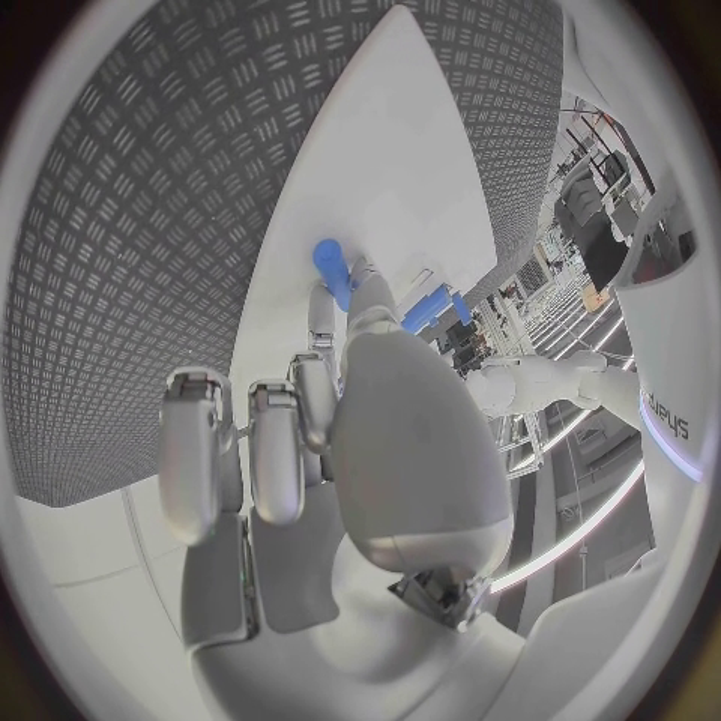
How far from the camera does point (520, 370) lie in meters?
0.357

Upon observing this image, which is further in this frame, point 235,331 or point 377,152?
point 235,331

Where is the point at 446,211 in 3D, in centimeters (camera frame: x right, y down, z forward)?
(6.3, -8.0, 11.4)

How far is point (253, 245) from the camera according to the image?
0.256 feet

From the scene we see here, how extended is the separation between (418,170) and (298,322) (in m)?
0.106

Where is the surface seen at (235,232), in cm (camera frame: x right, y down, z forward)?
(-4.8, -4.2, 6.8)

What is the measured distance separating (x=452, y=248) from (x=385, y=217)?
103 mm

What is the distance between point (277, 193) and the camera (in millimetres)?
65

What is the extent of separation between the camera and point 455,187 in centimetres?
9.8

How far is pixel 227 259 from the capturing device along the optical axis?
0.247 ft

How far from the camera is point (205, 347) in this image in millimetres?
110

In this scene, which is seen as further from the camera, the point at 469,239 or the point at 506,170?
the point at 469,239

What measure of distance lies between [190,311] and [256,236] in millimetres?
48

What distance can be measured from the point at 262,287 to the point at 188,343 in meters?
0.056

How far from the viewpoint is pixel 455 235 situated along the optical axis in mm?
146

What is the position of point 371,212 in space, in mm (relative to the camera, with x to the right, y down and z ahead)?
(9, -58, 90)

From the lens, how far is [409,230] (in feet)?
0.376

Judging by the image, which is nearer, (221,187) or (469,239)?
(221,187)

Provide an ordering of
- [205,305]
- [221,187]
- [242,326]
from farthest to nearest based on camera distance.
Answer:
1. [242,326]
2. [205,305]
3. [221,187]

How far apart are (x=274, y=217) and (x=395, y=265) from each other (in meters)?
0.095

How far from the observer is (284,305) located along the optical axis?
116 millimetres

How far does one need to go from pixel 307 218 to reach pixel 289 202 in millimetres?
11

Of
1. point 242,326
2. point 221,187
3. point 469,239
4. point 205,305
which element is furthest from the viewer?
point 469,239
